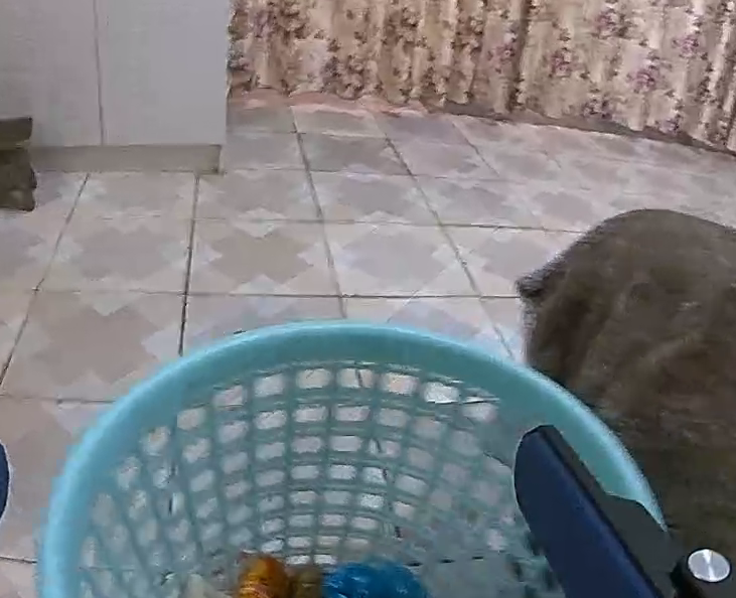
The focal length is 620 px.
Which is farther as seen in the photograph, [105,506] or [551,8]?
[551,8]

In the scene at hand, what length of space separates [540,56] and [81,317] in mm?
1970

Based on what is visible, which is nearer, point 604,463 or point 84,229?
point 604,463

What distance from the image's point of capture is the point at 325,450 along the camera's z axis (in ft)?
1.18

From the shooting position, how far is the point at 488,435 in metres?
0.33

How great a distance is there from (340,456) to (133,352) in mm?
755

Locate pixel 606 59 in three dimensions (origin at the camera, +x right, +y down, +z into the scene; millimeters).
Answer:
(1025, -957, 2322)

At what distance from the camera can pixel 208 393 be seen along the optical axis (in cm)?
30.1

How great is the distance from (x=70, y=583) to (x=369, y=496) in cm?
22.1

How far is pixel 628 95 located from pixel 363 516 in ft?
8.35

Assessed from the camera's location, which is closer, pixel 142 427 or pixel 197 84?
pixel 142 427

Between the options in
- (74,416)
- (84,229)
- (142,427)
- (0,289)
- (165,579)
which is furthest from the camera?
(84,229)

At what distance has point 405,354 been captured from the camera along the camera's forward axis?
1.084 feet

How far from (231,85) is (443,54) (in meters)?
0.80

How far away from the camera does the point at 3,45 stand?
1.28 metres

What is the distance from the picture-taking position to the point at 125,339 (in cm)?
103.7

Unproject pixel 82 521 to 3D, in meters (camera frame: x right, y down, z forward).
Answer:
(-0.111, 0.092, 0.219)

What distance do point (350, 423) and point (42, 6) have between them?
143.1 centimetres

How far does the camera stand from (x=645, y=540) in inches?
3.16

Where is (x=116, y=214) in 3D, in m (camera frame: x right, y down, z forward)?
(-0.593, -0.199, 1.382)

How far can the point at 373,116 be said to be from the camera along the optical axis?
7.170 ft

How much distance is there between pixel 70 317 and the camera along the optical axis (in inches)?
41.85

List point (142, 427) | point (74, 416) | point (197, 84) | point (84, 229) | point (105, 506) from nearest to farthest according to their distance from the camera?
point (105, 506), point (142, 427), point (74, 416), point (84, 229), point (197, 84)
